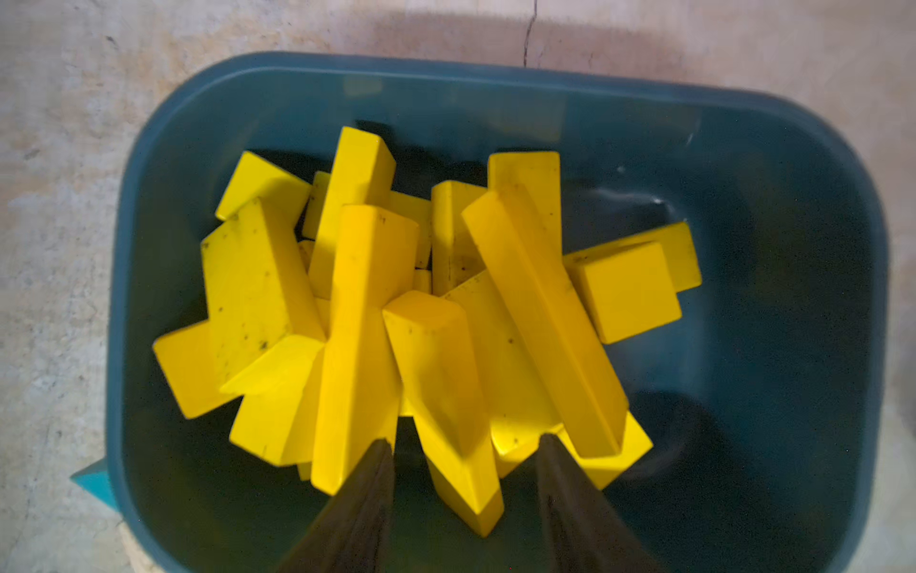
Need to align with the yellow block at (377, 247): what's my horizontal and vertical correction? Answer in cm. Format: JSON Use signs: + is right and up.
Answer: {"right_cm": -2.9, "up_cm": 4.9}
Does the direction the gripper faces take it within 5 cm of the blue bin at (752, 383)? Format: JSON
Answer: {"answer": false}
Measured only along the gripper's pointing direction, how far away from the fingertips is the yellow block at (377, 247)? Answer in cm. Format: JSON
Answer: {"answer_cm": 3.8}
